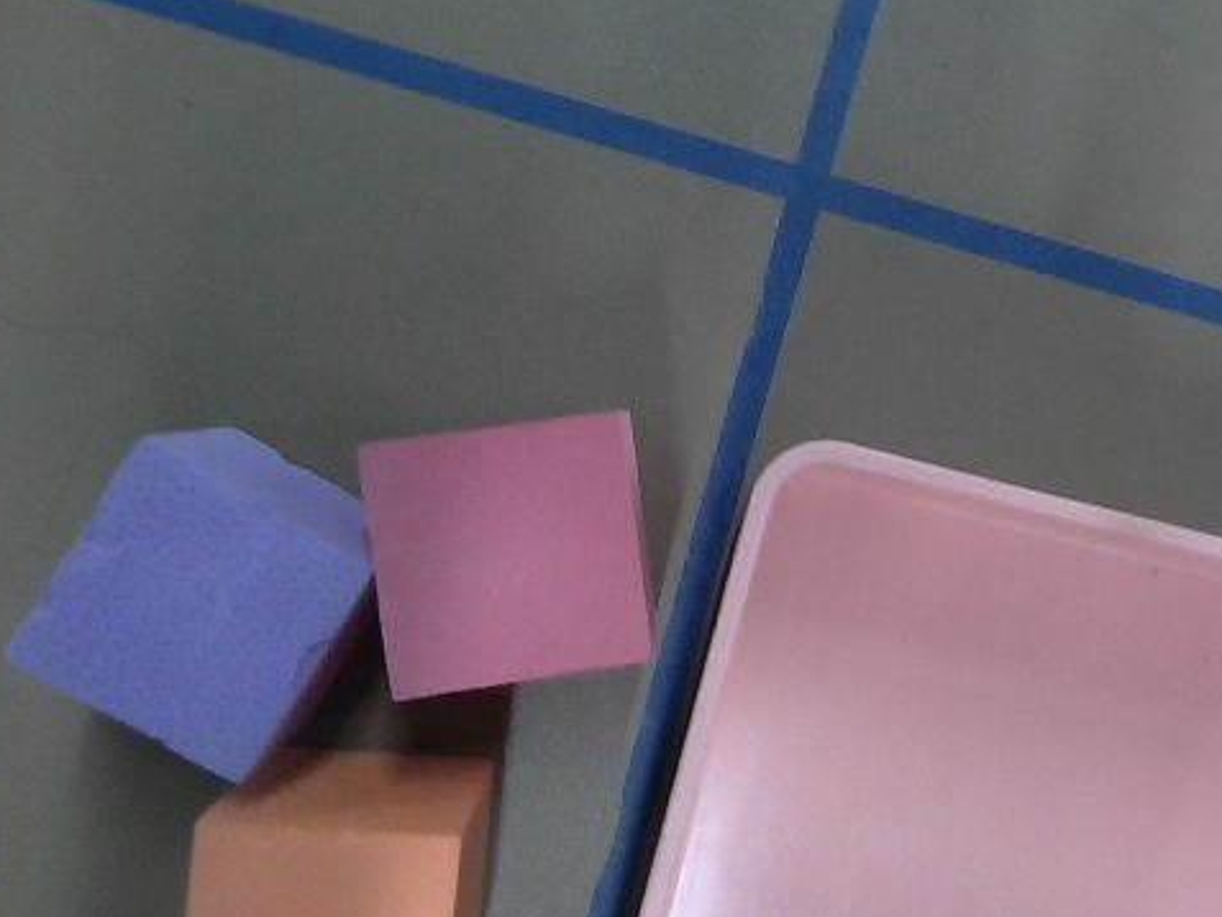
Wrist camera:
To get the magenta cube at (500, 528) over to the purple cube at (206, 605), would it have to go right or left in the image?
left
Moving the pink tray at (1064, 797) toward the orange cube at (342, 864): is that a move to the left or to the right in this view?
left
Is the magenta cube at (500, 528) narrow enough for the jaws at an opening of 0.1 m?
yes
